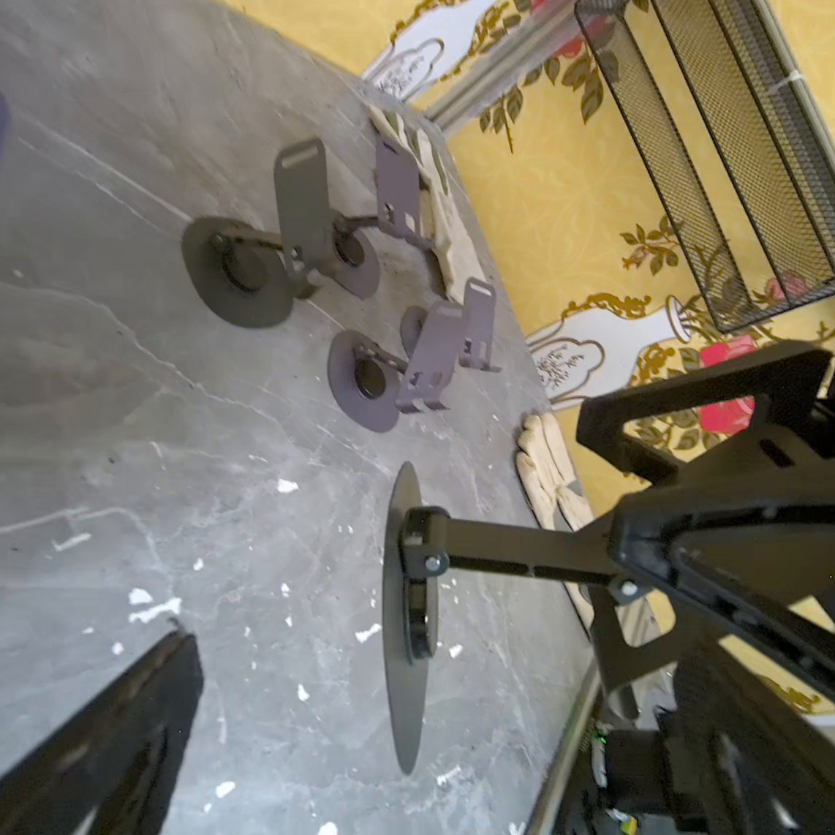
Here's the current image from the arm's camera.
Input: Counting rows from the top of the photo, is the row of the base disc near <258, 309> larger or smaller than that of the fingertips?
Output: smaller
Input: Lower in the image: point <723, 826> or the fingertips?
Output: point <723, 826>
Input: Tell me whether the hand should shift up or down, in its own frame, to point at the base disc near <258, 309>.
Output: down
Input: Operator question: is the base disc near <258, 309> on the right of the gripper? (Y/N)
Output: N
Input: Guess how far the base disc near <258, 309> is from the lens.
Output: about 352 mm
